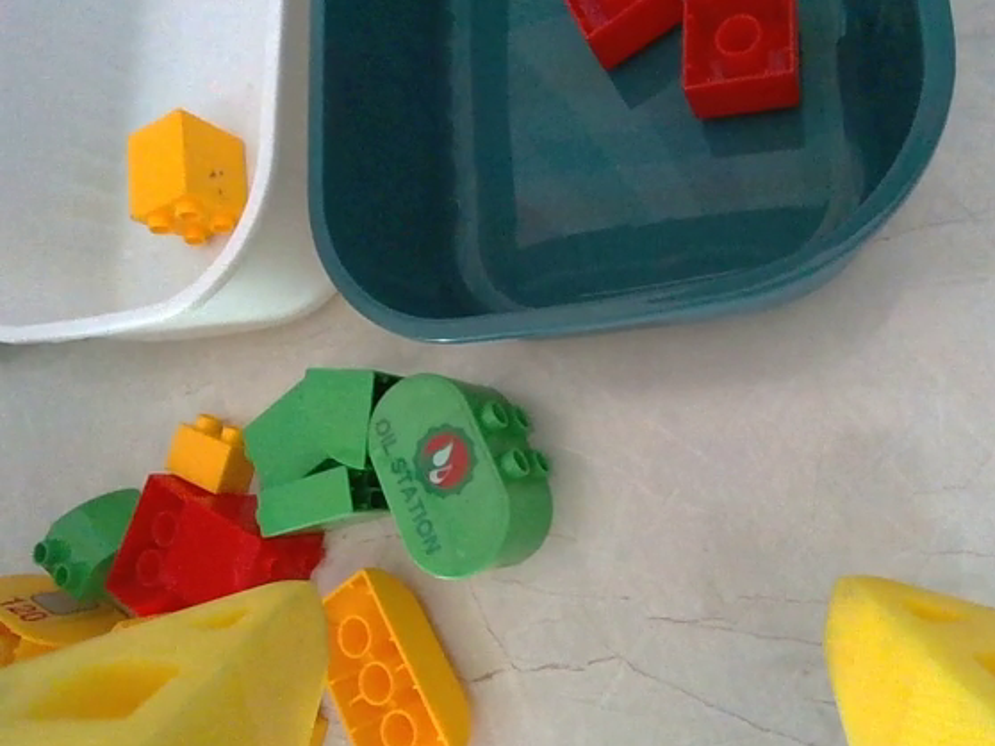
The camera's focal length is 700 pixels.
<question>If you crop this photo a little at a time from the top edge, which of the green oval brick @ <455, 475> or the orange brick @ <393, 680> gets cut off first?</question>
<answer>the green oval brick</answer>
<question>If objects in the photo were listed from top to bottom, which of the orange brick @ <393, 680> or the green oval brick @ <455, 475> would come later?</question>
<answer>the orange brick</answer>
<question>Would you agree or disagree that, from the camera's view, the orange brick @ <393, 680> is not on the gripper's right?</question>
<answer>agree</answer>
